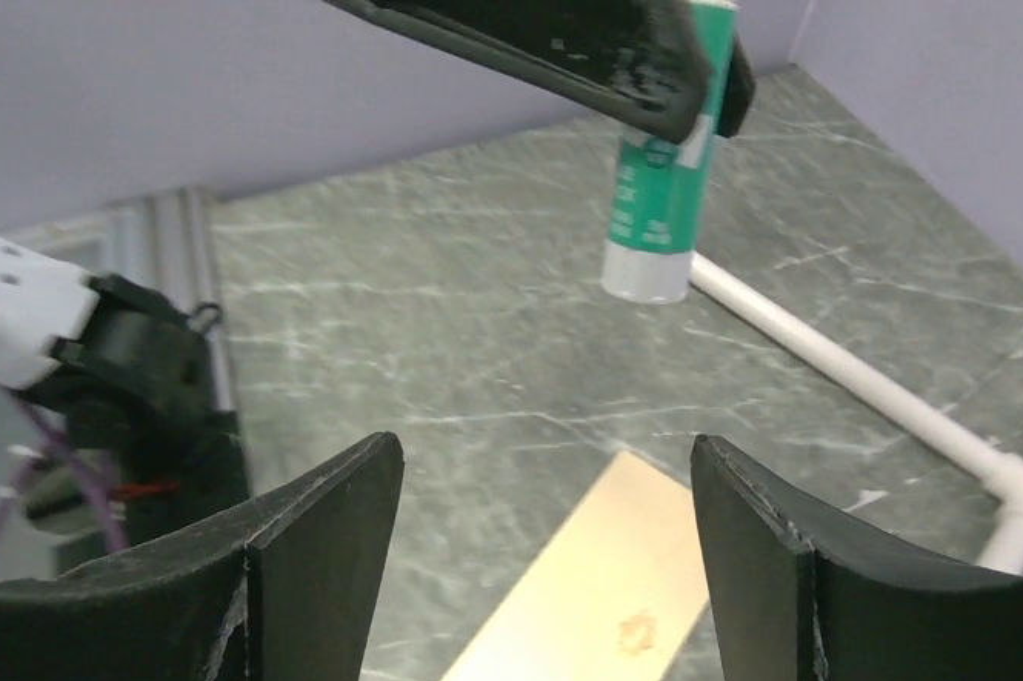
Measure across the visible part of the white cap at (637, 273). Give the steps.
Actual size ~ 1.9 cm
Opposite edges: (604, 269), (688, 280)
Size in pixels = sqrt((688 - 604)**2 + (280 - 269)**2) = 85 px
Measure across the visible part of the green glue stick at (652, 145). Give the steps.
Actual size ~ 1.8 cm
Opposite edges: (620, 140), (711, 156)
Size in pixels = sqrt((711 - 620)**2 + (156 - 140)**2) = 92 px
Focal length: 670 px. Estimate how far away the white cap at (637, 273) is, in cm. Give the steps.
Distance = focal length * actual size / size in pixels = 670 * 1.9 / 85 = 15.0 cm
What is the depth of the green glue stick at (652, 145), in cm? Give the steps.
Distance = focal length * actual size / size in pixels = 670 * 1.8 / 92 = 13.1 cm
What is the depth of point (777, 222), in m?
0.664
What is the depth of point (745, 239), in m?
0.647
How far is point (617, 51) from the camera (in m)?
0.119
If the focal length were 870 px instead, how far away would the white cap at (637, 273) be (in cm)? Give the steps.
Distance = focal length * actual size / size in pixels = 870 * 1.9 / 85 = 19.4 cm
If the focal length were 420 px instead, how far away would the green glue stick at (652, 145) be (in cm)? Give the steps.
Distance = focal length * actual size / size in pixels = 420 * 1.8 / 92 = 8.2 cm
